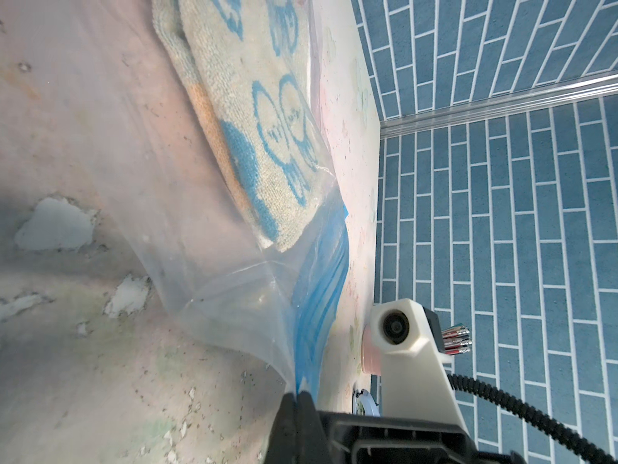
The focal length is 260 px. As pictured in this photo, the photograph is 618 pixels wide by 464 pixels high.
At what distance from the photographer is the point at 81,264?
9.1 cm

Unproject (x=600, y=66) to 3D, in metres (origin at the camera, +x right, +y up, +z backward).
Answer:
(0.600, 0.318, -0.592)

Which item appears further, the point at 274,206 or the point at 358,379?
the point at 358,379

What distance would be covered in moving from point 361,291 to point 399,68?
471mm

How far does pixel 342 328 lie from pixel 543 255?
498mm

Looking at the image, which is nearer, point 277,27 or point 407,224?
point 277,27

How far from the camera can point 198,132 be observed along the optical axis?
141 mm

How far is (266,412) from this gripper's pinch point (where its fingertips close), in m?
0.135

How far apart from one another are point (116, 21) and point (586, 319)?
790 mm

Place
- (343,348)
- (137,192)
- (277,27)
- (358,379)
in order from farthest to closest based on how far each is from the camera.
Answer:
(358,379) → (343,348) → (277,27) → (137,192)

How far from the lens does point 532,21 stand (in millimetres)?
513

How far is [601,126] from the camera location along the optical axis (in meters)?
0.601

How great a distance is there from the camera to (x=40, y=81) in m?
0.084

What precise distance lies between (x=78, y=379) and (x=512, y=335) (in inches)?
28.45

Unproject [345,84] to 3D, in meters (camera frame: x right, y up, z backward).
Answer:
(0.055, 0.211, -0.416)

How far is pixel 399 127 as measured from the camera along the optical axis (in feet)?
2.496

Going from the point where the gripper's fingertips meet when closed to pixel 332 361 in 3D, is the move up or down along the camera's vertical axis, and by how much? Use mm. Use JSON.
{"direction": "down", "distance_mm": 110}

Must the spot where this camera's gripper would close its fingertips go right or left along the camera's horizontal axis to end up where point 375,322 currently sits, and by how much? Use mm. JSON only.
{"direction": "right", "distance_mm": 49}

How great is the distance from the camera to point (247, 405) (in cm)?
17.5

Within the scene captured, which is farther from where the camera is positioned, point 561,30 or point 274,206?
point 561,30

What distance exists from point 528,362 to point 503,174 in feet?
1.288

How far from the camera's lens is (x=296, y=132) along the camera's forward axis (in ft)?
0.756

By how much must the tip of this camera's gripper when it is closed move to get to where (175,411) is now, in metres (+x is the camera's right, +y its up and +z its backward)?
(-0.064, -0.029, -0.032)

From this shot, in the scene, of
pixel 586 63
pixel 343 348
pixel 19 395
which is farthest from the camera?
pixel 586 63

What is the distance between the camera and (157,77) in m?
0.121

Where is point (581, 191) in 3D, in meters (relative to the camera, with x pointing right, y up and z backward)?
(0.574, 0.077, -0.584)
